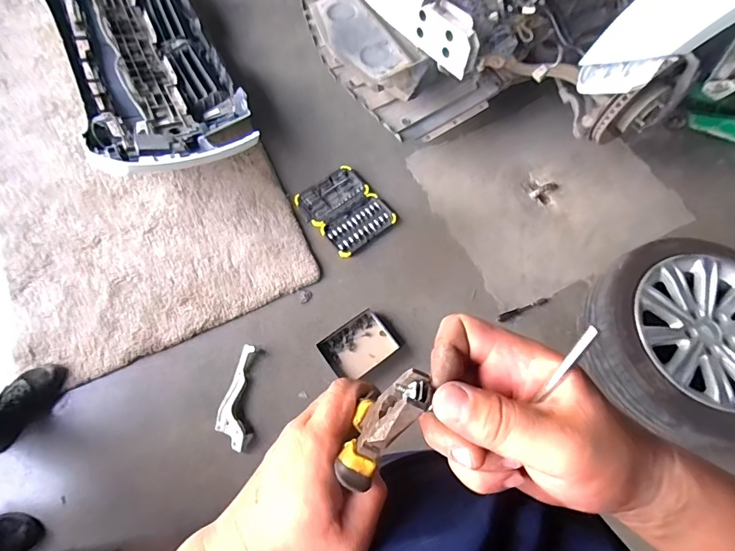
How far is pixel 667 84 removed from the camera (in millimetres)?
1413

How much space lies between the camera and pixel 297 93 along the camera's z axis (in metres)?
1.795

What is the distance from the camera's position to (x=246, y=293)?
149.2 centimetres

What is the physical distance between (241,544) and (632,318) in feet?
4.382

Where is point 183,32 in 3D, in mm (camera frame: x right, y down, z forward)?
(-847, -1116, 1957)

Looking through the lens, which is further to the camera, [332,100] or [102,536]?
[332,100]

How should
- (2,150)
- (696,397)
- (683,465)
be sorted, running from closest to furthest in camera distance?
(683,465)
(696,397)
(2,150)

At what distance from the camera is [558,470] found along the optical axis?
0.678 ft

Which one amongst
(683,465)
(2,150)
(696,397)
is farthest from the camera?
(2,150)

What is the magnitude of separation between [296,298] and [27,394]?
34.12 inches

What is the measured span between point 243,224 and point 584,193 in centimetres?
136.4

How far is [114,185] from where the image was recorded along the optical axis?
168.5 centimetres

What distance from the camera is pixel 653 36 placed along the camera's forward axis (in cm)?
107.1

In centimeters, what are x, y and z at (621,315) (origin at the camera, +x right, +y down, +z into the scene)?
(74.7, 11.8, 128.0)

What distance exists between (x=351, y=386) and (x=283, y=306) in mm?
1212

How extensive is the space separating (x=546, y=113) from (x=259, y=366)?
1466mm

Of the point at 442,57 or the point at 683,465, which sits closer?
the point at 683,465

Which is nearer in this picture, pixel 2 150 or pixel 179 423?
pixel 179 423

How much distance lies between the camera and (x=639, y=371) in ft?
4.032

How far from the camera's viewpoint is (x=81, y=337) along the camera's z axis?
55.95 inches

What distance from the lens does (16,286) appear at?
58.84 inches

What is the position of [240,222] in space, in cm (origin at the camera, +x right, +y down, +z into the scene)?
(-48.2, -19.8, 160.8)

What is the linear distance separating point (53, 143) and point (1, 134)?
0.844ft
